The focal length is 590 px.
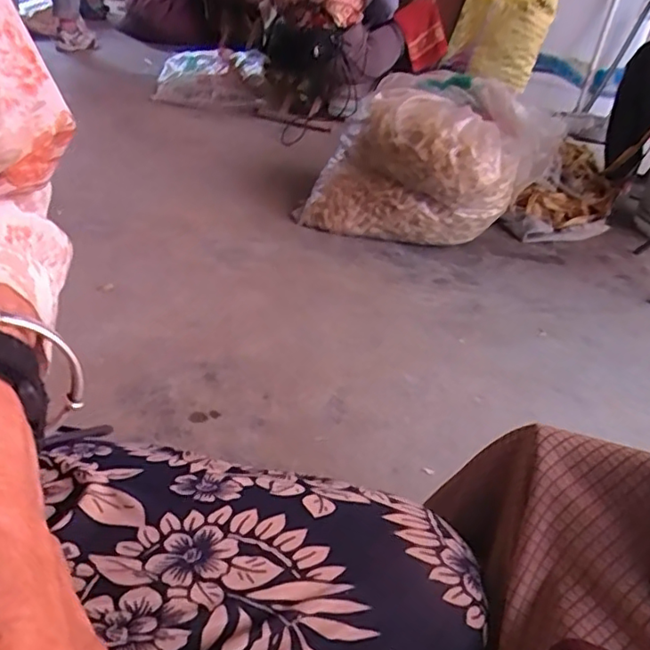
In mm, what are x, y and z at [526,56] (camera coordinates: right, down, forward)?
(810, -1078, 2361)

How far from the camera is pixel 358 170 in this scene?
4.710ft

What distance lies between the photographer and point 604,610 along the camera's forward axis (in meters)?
0.241

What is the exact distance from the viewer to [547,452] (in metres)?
0.284

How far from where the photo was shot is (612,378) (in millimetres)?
1076

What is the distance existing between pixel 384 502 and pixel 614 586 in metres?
0.100

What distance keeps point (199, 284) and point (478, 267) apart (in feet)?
2.085

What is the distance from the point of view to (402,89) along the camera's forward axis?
1.385 metres

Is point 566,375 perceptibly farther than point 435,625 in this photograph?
Yes

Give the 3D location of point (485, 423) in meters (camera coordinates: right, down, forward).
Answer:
(0.244, 0.149, 0.893)

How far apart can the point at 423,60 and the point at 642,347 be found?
63.91 inches

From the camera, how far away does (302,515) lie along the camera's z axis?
25.6cm

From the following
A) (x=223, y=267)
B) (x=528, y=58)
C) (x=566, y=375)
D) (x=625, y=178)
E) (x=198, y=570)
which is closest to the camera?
(x=198, y=570)

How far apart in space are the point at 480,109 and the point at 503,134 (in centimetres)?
9.9

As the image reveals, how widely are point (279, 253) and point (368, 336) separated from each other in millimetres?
394

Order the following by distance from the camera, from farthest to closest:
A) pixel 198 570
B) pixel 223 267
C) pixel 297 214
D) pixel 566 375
1. pixel 297 214
2. pixel 223 267
3. pixel 566 375
4. pixel 198 570

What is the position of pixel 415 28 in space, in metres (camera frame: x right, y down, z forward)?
(0.341, -1.119, 2.221)

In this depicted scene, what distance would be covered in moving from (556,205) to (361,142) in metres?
0.631

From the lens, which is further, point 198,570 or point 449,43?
point 449,43

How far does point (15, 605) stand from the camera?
0.118 m

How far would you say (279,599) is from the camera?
0.769 feet

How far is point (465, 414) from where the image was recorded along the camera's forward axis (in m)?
0.910

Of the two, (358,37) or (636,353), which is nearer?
(636,353)
